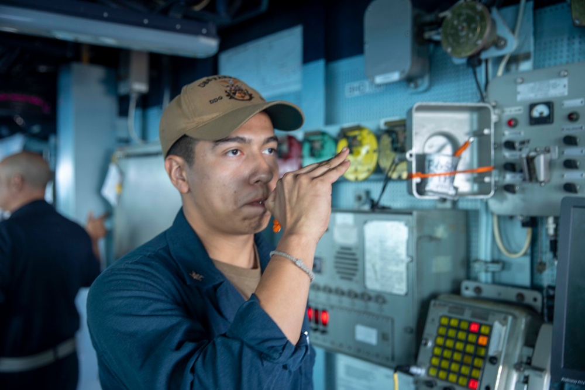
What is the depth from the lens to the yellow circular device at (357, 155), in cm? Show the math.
Edge pixels: (357, 125), (357, 181)
Physical span parallel to the image plane ≈ 26.1 cm
Span in pixels = 181 - 125 = 56 px
Focal length ≈ 450 px
Distance from the camera = focal length · physical span / span in pixels = 450 · 26.1 / 56 = 209.7 cm
